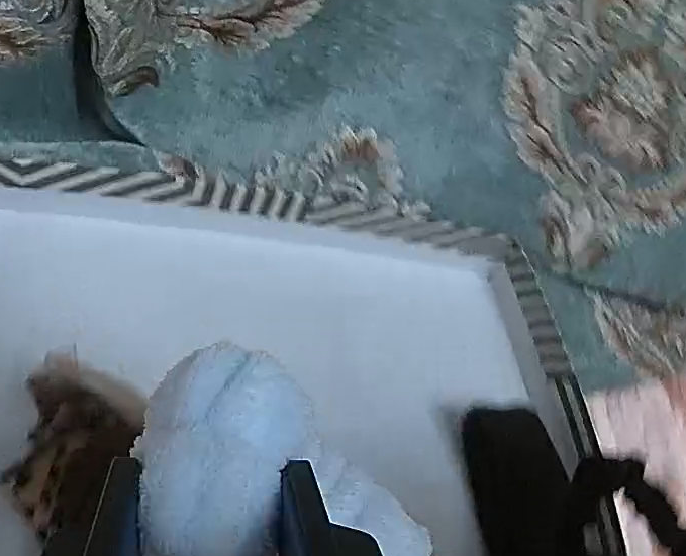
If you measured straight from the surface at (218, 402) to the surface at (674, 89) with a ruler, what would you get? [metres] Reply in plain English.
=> As the crow flies, the surface at (218, 402) to the surface at (674, 89) is 0.427 metres.
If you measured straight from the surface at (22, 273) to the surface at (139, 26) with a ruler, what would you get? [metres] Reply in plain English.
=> As the crow flies, the surface at (22, 273) to the surface at (139, 26) is 0.151 metres.
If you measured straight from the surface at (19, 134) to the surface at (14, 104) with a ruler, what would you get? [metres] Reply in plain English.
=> As the crow flies, the surface at (19, 134) to the surface at (14, 104) is 0.018 metres.
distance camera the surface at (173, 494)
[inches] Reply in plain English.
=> Along the camera's viewing axis, the surface at (173, 494) is 4.1 inches out.
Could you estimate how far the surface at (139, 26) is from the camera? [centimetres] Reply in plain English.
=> From where the picture was taken, the surface at (139, 26) is about 31.4 centimetres away.
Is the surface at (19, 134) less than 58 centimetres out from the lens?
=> yes
